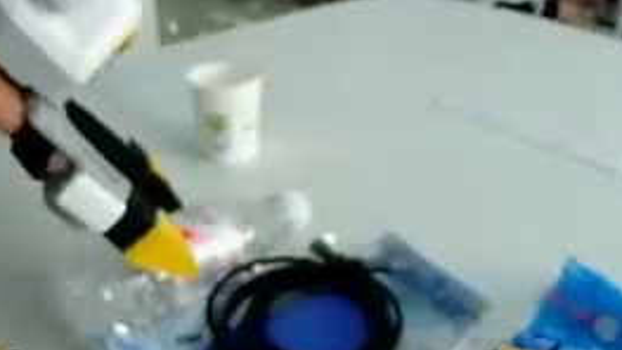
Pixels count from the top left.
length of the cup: 4.0 inches
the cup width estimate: 2.3 inches
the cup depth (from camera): 17.5 inches
